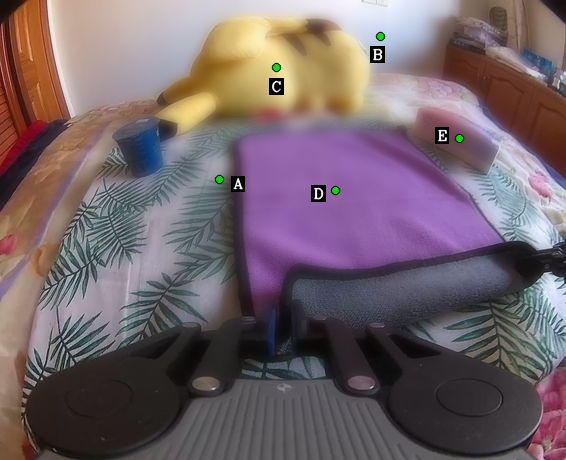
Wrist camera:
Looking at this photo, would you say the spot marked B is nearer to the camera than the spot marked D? no
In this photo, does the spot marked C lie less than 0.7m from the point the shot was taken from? yes
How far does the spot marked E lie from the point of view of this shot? approximately 0.330m
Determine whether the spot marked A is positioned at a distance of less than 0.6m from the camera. yes
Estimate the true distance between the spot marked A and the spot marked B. approximately 1.581m
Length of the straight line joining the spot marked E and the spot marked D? approximately 0.263m
